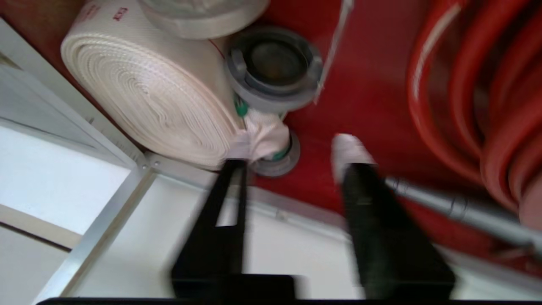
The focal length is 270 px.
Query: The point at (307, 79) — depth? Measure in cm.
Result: 29.9 centimetres
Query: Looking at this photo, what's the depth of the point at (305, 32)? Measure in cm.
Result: 31.5 centimetres
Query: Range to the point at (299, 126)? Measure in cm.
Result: 50.1 centimetres
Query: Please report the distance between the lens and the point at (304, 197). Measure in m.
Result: 0.497 metres
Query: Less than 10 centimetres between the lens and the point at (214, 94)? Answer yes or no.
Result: no
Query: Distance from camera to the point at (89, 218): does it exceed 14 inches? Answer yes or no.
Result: yes
